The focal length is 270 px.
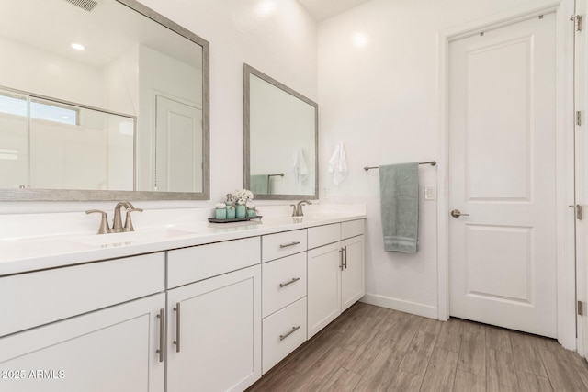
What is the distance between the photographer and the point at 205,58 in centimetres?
173

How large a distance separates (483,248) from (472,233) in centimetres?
13

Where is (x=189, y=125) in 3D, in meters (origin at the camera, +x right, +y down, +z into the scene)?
(-0.63, -0.43, 1.65)

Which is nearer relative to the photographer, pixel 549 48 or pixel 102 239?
pixel 102 239

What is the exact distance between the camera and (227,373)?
1.21m

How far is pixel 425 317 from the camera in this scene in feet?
7.47

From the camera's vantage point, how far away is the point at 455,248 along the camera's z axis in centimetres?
224

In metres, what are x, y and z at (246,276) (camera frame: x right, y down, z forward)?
(-0.23, 0.39, 1.31)

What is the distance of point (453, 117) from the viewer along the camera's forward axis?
88.9 inches

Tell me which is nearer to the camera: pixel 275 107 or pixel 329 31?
pixel 275 107

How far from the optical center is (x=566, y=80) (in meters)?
1.81

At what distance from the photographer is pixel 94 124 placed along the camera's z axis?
4.19 ft

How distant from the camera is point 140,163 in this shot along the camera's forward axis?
143cm

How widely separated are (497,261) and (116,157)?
2.62 metres

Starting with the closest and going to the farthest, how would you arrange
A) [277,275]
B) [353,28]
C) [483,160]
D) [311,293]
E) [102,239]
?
[102,239] → [277,275] → [311,293] → [483,160] → [353,28]

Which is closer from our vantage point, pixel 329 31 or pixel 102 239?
pixel 102 239

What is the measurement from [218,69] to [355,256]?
1.78 metres

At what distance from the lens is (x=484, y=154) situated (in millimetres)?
2137

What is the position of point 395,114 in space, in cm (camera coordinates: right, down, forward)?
(91, -73, 245)

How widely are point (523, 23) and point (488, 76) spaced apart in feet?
1.30

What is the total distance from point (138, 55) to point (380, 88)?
1.97 m

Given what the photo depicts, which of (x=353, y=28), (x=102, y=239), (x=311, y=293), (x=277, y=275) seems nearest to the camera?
(x=102, y=239)

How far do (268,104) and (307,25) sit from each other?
1.12 meters
